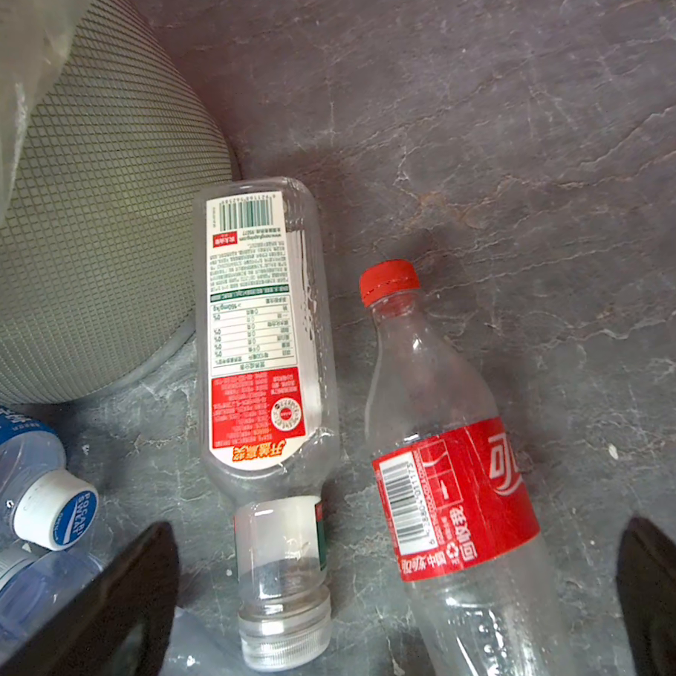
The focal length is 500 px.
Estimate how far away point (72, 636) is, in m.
0.068
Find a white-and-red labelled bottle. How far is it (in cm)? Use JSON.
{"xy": [476, 570], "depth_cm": 18.8}
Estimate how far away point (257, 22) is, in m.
0.373
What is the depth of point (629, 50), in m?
0.308
